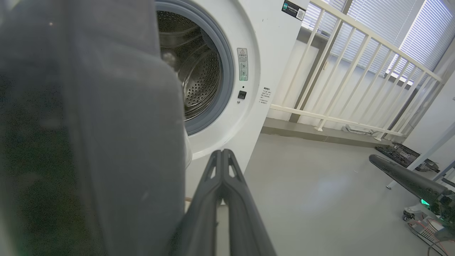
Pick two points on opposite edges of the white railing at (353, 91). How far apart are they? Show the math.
True size ≈ 69.7 cm
Edges: (339, 122), (379, 35)
Size in pixels = √((379 − 339)² + (122 − 35)²) = 96 px
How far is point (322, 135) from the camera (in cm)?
149.3
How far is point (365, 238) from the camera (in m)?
0.71
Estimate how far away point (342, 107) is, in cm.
147.2
